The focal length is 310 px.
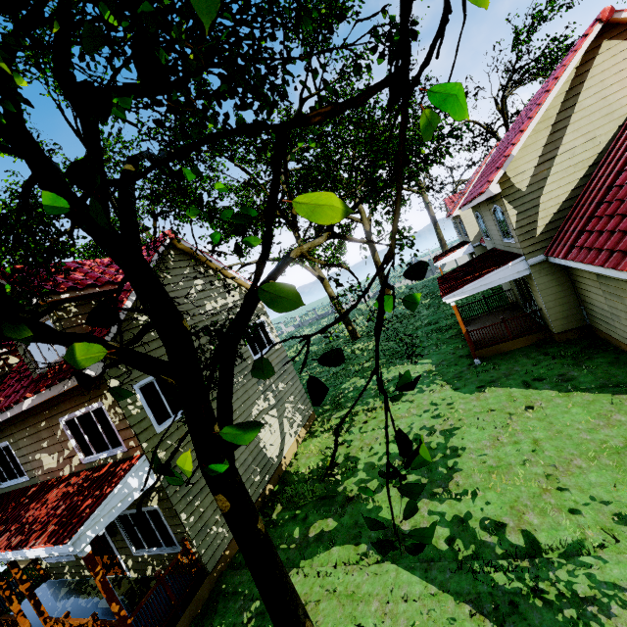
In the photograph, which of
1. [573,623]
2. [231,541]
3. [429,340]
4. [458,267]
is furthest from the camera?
[429,340]

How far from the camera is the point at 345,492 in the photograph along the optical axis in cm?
899

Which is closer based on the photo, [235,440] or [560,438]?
[235,440]

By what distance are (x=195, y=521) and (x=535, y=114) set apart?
52.4 feet

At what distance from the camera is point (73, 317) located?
307 inches

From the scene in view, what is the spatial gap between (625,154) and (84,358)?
1322 cm

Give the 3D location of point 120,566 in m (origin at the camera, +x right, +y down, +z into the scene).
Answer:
(-5.81, 7.60, 9.41)

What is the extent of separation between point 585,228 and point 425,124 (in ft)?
36.9

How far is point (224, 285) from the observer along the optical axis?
31.3 ft

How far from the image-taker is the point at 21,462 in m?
9.73

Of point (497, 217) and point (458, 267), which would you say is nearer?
point (497, 217)

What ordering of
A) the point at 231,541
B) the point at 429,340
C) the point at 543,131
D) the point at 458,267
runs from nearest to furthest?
the point at 231,541, the point at 543,131, the point at 458,267, the point at 429,340

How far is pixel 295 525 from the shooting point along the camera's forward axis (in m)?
8.79

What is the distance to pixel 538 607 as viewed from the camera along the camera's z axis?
477 cm

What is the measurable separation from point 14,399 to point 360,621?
372 inches

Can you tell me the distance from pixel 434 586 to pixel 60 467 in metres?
10.1

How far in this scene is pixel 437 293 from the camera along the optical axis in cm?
3070

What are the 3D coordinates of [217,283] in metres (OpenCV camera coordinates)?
(-3.78, -1.18, 12.41)

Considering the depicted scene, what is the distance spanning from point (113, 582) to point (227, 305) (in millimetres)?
9247

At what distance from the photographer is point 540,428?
26.9ft

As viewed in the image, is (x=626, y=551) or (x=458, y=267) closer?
(x=626, y=551)

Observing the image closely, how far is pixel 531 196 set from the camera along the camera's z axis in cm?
1112

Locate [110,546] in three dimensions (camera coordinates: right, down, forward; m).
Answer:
(-6.05, 6.92, 9.33)
